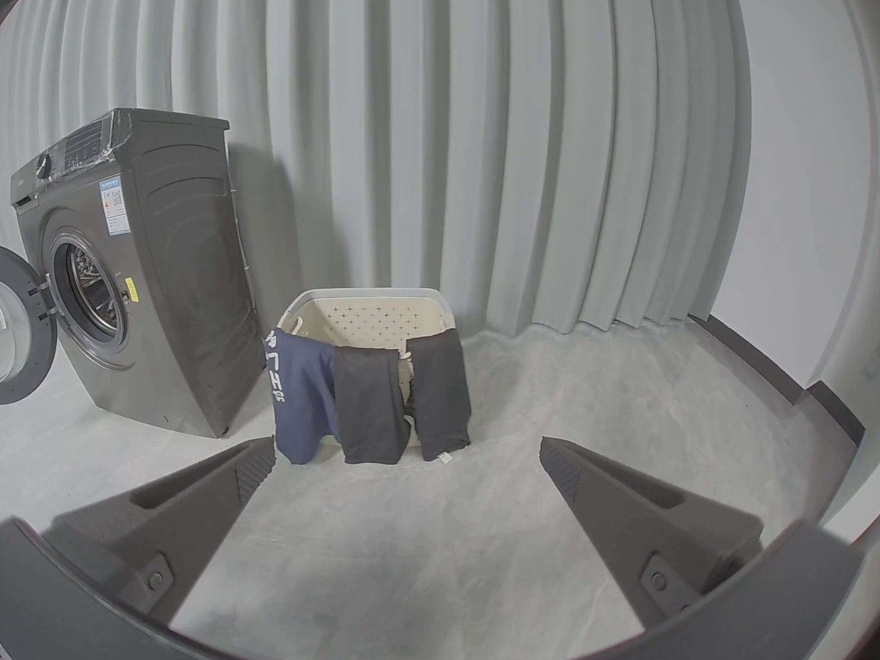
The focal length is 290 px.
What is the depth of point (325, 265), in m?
1.073
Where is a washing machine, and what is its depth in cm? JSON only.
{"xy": [143, 301], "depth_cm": 48.9}
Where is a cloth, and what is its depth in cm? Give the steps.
Pixel: (372, 425)
Edge pixels: (336, 406), (402, 403)
Size in the image = √((402 − 336)² + (406 − 403)²) = 66 px
Physical size ≈ 13.4 cm
Distance from the camera = focal length × physical size / size in the image = 290 × 13.4 / 66 = 58.9 cm
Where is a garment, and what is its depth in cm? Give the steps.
Pixel: (438, 401)
Edge pixels: (409, 399), (468, 390)
Size in the image = √((468 − 409)² + (399 − 390)²) = 60 px
Physical size ≈ 12.5 cm
Distance from the camera = focal length × physical size / size in the image = 290 × 12.5 / 60 = 60.4 cm
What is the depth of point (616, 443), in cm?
65.6
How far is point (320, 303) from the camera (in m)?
0.793
